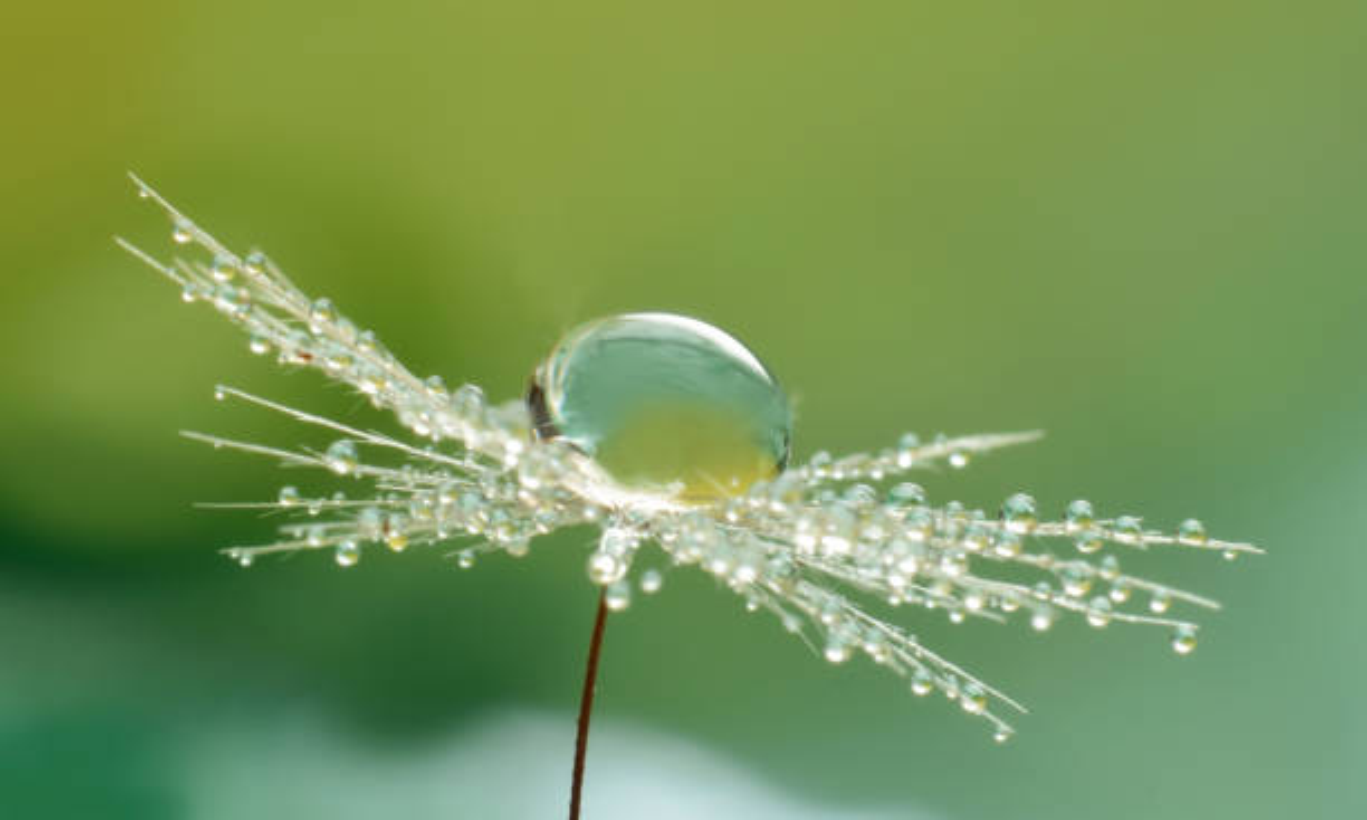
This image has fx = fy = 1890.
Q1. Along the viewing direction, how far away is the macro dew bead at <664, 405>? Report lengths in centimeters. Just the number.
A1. 1.9

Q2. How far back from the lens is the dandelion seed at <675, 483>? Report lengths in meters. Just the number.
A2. 0.019

